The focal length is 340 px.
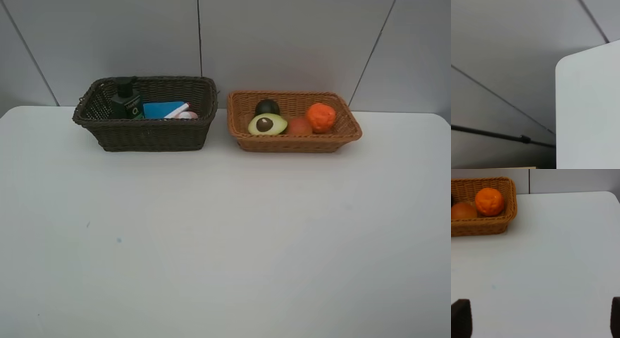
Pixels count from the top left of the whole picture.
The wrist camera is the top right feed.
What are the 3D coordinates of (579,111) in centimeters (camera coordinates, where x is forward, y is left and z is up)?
(67.2, -8.8, -5.3)

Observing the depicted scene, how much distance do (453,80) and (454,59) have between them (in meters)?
0.068

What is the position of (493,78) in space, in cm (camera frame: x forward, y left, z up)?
(79.3, 9.7, 1.3)

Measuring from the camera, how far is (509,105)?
2.952ft

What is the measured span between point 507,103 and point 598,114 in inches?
12.37

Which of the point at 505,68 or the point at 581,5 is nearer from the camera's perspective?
the point at 581,5

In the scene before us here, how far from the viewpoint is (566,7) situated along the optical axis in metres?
0.604

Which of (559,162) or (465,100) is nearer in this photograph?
(559,162)

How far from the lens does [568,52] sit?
28.51 inches

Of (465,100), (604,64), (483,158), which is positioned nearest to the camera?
(604,64)

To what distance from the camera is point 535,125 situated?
101.3 cm

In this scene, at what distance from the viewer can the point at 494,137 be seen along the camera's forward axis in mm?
1006

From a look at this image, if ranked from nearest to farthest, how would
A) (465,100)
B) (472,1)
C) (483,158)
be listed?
(472,1)
(465,100)
(483,158)

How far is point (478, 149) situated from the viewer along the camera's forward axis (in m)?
1.099

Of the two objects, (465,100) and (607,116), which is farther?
(465,100)

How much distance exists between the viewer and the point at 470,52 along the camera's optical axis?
2.291 ft

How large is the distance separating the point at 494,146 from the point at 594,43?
0.546 m

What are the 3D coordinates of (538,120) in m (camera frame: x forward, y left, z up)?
(1.008, -0.010, -0.108)

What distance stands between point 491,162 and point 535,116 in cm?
32.8

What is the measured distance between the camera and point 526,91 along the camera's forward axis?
0.857m

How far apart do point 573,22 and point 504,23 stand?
12.8cm

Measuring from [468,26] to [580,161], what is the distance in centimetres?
32.2

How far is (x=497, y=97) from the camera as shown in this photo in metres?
0.859
